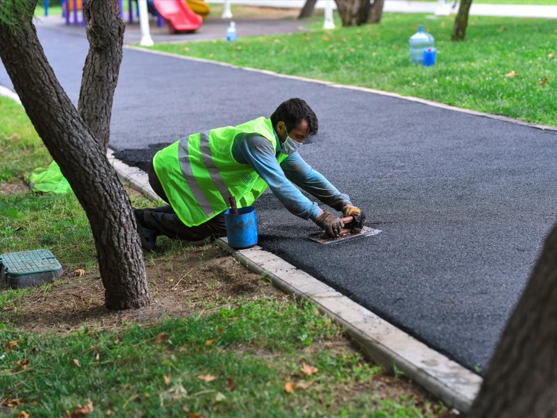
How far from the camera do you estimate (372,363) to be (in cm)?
319

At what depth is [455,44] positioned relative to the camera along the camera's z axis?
543 inches

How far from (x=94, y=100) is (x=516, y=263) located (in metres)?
3.43

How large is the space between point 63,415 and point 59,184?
3958 mm

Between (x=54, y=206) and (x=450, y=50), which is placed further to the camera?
(x=450, y=50)

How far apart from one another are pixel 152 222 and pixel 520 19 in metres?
16.6

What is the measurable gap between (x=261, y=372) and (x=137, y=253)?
4.40ft

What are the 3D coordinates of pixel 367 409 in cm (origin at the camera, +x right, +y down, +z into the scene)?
(34, 77, 283)

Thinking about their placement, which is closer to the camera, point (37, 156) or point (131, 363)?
point (131, 363)

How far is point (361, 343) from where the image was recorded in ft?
10.8

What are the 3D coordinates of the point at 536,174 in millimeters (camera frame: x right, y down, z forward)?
(2087, -277, 5951)

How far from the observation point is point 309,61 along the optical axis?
45.6ft

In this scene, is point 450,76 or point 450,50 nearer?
point 450,76

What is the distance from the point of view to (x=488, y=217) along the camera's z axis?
4.95 meters

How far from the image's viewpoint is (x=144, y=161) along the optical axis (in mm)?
7247

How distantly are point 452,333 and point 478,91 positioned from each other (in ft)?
21.8

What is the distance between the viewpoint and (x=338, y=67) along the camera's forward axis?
12.9 m

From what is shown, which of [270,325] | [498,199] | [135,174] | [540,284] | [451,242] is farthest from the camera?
[135,174]

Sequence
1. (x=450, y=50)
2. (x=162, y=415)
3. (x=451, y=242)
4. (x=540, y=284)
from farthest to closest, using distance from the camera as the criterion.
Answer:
1. (x=450, y=50)
2. (x=451, y=242)
3. (x=162, y=415)
4. (x=540, y=284)

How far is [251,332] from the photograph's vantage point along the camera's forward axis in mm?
3485

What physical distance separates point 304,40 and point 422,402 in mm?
15681

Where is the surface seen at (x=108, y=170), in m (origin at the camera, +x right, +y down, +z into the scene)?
(-0.94, -0.21, 4.02)

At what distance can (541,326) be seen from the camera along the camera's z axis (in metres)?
2.08
